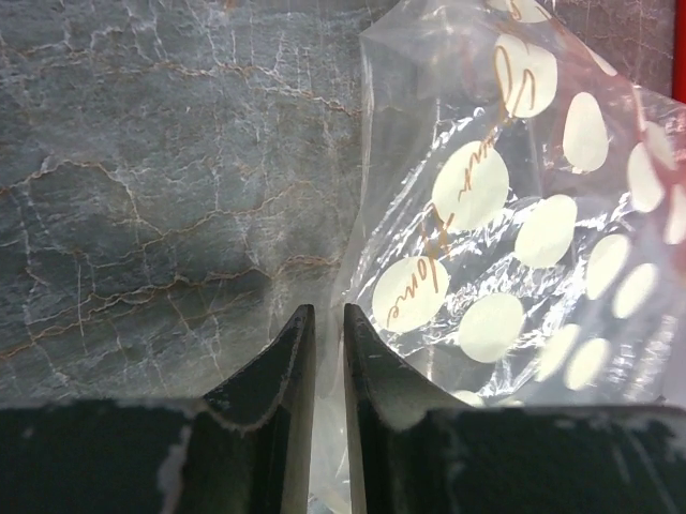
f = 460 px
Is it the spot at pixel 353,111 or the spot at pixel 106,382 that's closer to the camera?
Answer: spot at pixel 106,382
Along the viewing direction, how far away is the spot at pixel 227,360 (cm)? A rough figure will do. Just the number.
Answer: 15
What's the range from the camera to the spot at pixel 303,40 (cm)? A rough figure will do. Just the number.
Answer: 14
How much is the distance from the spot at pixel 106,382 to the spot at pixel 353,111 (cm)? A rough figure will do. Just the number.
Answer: 11
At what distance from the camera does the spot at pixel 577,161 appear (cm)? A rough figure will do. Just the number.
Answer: 17
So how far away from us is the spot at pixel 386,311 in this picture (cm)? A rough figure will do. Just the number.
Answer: 15
